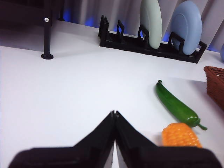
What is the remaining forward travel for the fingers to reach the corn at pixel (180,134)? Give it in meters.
Roughly 0.064 metres ahead of the tips.

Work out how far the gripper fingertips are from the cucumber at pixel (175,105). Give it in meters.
About 0.222 metres from the cucumber at pixel (175,105).

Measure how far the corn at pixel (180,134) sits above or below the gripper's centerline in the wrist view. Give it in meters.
It's 0.068 metres down.

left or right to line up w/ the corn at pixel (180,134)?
My answer: right.

